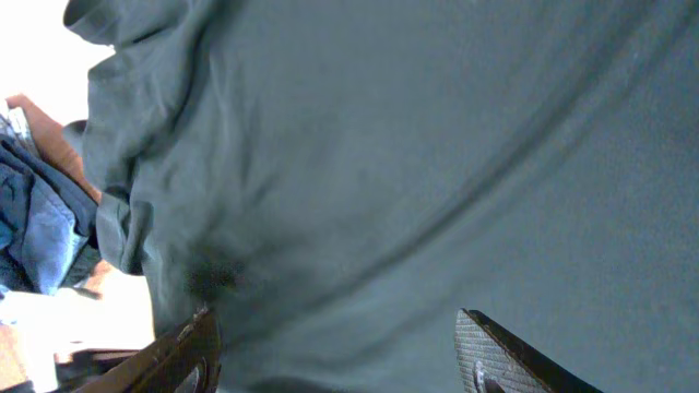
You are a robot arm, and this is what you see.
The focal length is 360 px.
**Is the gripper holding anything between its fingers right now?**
No, nothing is gripped between them.

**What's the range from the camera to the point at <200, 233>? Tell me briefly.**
370mm.

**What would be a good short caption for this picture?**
Open gripper over a dark grey cloth

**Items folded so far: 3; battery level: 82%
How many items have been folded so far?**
So far, 3 items have been folded.

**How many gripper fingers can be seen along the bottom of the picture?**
Two gripper fingers can be seen.

